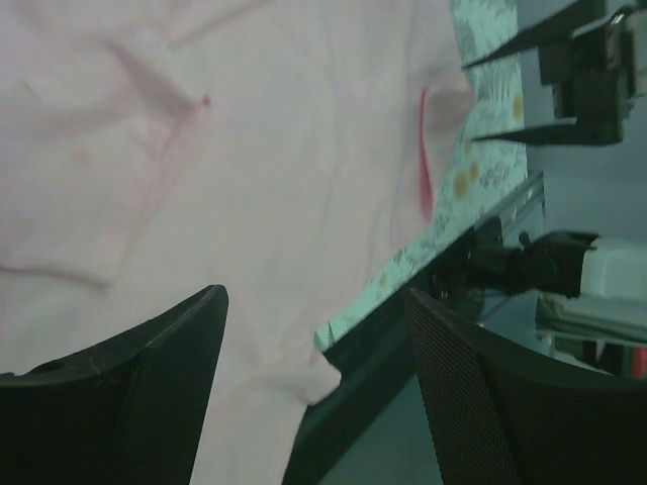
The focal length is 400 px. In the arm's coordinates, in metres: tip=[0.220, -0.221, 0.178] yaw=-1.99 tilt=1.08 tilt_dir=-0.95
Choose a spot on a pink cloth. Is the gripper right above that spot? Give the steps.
Pink cloth: at (192, 146)
Going straight down, the gripper lands at: (150, 270)
Error right in the picture ~ 0.028 m
Error up in the picture ~ 0.088 m
Picture right, in the arm's axes = (cos(yaw), sin(yaw)) = (cos(-1.99), sin(-1.99)) = (-0.407, -0.913)
Picture up, in the arm's axes = (-sin(yaw), cos(yaw)) = (0.913, -0.407)
Move = error right * picture right + error up * picture up = 0.028 * (-0.407, -0.913) + 0.088 * (0.913, -0.407) = (0.069, -0.061) m
New position = tip + move = (0.220, -0.221) + (0.069, -0.061) = (0.289, -0.282) m
Distance to move = sqrt(0.069**2 + (-0.061)**2) = 0.092 m
Lined up (within 0.02 m)? 0.092 >= 0.02, so no
